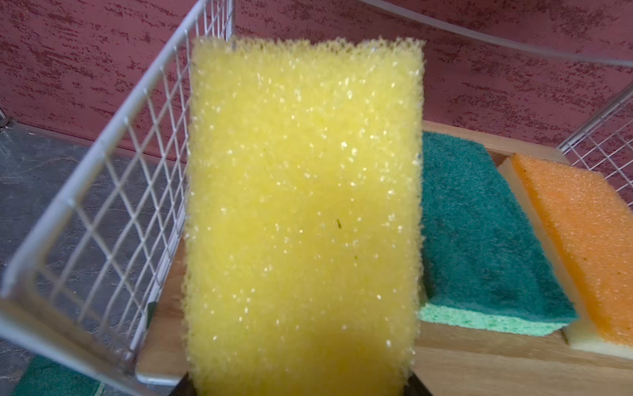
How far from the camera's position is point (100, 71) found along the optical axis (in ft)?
1.21

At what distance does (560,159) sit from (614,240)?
112 millimetres

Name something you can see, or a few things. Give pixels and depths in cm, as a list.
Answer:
- yellow sponge (304, 207): 7.5 cm
- orange sponge (602, 257): 15.3 cm
- dark green sponge (486, 241): 14.0 cm

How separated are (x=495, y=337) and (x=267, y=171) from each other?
0.14 metres

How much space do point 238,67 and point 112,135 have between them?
0.04 m

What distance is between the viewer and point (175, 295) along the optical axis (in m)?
0.11

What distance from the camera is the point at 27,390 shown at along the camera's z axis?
0.746 feet

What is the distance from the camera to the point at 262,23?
1.042 ft

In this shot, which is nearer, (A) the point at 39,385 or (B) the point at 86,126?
(A) the point at 39,385

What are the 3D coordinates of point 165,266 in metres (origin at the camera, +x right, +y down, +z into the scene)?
(-0.070, 0.030, 0.120)

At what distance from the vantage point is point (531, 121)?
383 mm

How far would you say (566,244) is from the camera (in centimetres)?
15.3

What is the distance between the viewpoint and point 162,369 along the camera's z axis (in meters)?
0.09

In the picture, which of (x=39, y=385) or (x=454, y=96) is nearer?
(x=39, y=385)

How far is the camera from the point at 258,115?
7.8cm

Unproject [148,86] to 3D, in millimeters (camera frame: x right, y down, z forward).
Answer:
(-51, -32, 80)

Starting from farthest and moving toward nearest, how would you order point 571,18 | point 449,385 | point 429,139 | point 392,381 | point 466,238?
1. point 571,18
2. point 429,139
3. point 466,238
4. point 449,385
5. point 392,381

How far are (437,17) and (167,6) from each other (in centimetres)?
30.0
